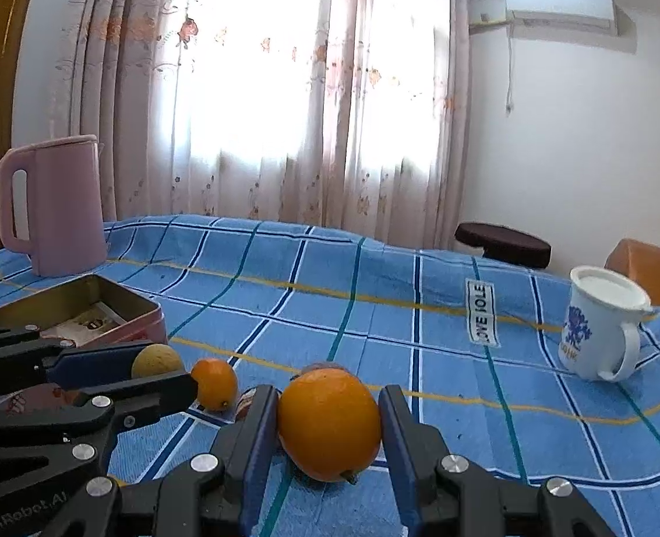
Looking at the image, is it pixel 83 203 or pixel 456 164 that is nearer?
pixel 83 203

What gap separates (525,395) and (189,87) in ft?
4.087

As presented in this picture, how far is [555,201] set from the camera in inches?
79.58

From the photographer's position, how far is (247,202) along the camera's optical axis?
1368 millimetres

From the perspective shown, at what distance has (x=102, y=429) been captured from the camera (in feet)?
0.290

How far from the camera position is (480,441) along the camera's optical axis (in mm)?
210

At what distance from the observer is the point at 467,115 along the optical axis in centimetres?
222.5

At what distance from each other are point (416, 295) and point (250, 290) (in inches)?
7.84

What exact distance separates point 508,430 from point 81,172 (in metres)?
0.613

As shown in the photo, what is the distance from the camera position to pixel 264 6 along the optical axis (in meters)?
1.128

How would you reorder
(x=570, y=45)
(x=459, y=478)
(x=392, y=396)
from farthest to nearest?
(x=570, y=45)
(x=392, y=396)
(x=459, y=478)

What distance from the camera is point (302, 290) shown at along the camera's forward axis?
43.4cm

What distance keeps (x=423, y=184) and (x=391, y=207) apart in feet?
0.874

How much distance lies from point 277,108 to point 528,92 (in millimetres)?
1806

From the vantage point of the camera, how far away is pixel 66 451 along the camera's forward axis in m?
0.070

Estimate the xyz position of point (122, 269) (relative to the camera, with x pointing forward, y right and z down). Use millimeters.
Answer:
(473, -311, -4)

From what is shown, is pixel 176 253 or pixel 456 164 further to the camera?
pixel 456 164

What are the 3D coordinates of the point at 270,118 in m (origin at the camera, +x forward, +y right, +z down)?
(1.337, -0.237, -0.608)

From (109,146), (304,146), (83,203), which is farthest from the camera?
(304,146)

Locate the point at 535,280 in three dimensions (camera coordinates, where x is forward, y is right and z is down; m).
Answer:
(0.403, 0.262, 0.010)

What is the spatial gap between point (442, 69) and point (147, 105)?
1.798m

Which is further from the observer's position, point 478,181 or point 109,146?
point 478,181

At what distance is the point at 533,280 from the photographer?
1.322 ft
